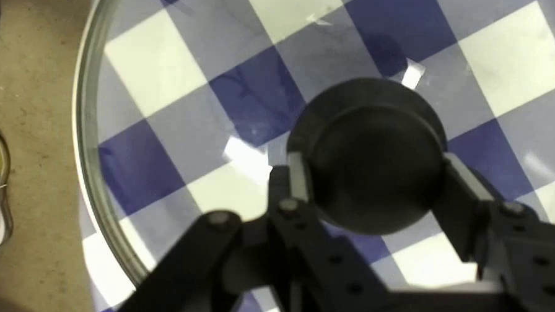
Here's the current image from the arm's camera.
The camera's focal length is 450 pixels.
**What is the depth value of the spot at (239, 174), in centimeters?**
25.5 centimeters

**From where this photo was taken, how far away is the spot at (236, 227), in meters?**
0.116 meters

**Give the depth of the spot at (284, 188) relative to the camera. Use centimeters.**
14.3 centimeters

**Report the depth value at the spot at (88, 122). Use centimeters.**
20.4 centimeters

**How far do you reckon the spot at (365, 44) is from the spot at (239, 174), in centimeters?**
9.8 centimeters

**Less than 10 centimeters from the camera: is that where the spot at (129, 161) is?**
No

